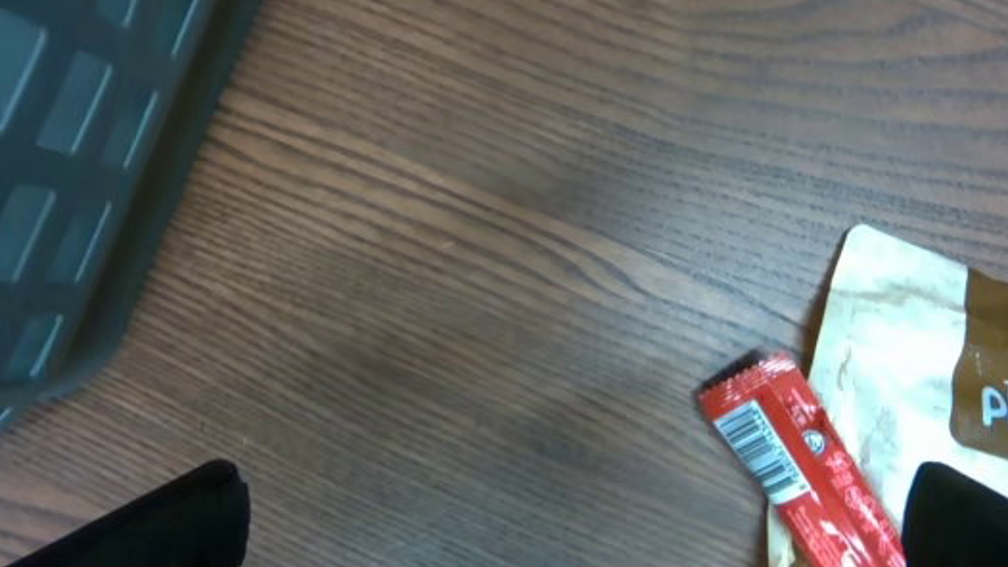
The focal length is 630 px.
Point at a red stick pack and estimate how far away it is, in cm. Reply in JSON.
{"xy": [767, 416], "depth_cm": 20.5}
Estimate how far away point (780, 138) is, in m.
0.225
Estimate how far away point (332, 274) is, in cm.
22.6
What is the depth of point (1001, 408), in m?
0.196
